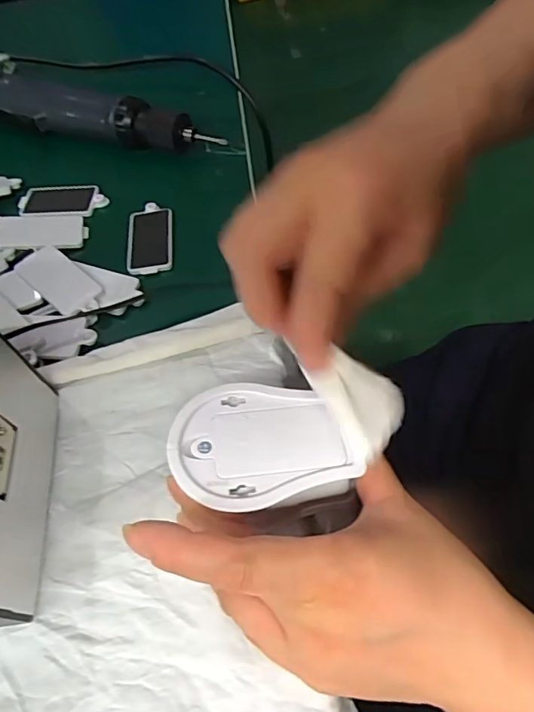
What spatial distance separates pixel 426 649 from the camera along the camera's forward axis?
185 millimetres

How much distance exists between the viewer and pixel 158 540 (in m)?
0.188

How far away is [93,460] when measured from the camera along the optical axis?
0.949 feet

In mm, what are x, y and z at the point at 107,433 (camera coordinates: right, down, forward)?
(-96, 46, 296)

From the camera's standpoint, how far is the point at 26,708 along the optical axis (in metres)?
0.226

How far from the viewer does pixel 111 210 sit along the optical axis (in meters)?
0.403

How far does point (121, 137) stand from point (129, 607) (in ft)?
1.164

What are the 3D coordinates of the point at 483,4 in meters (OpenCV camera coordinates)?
(0.801, -1.300, 1.824)

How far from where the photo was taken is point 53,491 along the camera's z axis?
0.921 feet

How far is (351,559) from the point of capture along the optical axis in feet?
0.622

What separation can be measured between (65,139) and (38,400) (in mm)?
254

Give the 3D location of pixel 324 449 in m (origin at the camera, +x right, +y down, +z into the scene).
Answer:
(0.027, 0.044, 0.231)

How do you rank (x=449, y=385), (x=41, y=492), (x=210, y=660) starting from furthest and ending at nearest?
(x=449, y=385) > (x=41, y=492) > (x=210, y=660)

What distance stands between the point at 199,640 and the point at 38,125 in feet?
1.398

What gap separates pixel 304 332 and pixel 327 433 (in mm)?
54

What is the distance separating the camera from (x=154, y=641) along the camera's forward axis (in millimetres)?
236

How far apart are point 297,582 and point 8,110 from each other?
46.3 cm

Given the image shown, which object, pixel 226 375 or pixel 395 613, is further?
pixel 226 375

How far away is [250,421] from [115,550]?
103 mm

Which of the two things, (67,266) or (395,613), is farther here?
(67,266)

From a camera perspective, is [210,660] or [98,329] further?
[98,329]

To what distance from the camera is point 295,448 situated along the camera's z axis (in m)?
0.232

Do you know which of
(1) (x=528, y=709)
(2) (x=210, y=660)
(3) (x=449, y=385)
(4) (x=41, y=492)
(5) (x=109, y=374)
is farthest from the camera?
(3) (x=449, y=385)
